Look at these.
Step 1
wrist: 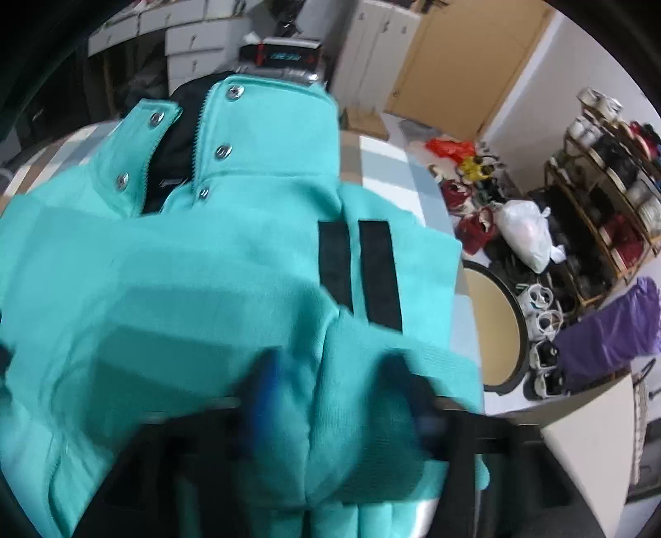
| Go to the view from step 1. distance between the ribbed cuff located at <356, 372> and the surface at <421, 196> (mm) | 203 |
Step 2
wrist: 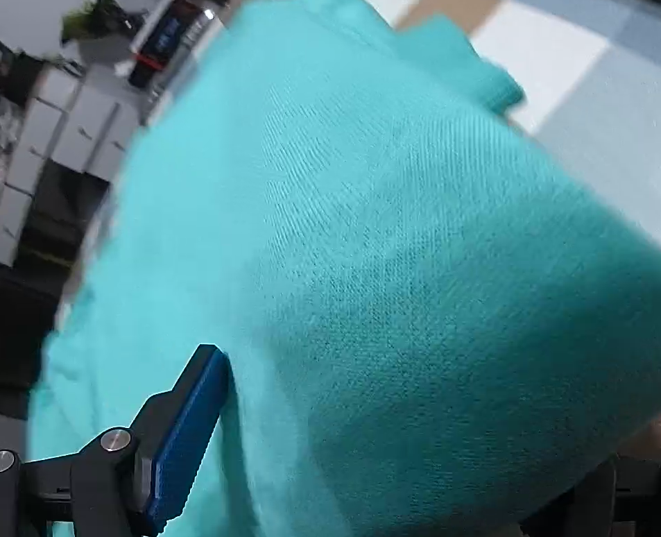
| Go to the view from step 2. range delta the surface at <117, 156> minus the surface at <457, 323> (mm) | 1316 |
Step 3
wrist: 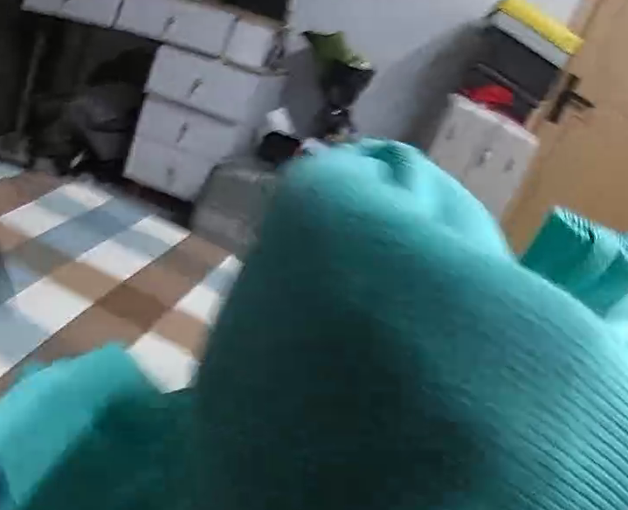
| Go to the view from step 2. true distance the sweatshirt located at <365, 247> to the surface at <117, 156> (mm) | 1569 |
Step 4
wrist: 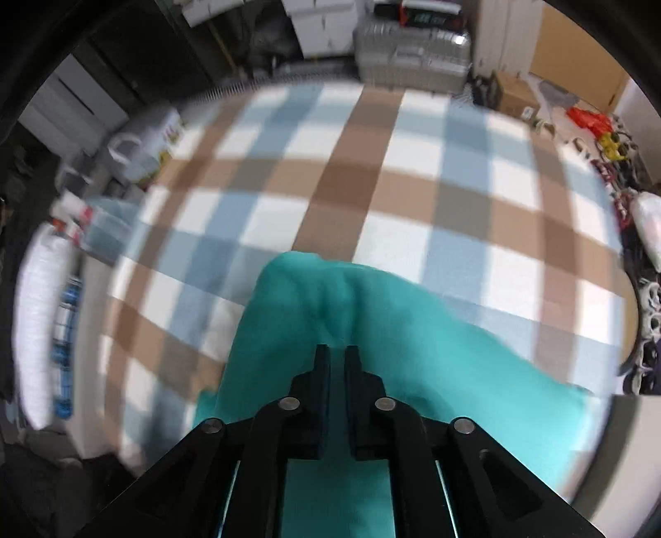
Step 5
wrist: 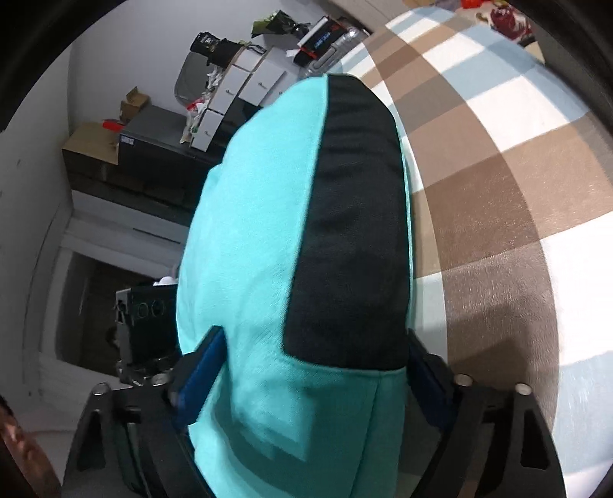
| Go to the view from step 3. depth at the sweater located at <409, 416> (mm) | 50 |
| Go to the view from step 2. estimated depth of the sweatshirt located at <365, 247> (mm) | 84 |
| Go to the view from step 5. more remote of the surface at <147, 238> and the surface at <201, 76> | surface at <147, 238> |
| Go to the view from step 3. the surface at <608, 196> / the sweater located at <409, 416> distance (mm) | 2027 |
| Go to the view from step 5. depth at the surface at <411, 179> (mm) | 162 |
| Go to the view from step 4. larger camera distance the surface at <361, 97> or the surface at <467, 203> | surface at <361, 97> |
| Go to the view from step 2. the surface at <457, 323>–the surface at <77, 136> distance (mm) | 1583 |
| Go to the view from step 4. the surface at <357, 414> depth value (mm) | 77 |
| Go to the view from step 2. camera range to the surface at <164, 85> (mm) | 1086 |
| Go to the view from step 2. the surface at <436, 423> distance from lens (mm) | 69 |
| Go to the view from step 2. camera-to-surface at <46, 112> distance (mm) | 1172 |
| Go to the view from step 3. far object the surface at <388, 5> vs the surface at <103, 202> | surface at <388, 5> |
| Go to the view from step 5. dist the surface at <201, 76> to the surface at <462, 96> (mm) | 1769 |
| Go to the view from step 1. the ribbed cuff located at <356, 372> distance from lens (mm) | 99 |
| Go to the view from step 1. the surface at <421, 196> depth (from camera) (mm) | 239 |
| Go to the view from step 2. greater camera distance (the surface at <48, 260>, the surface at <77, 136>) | surface at <48, 260> |
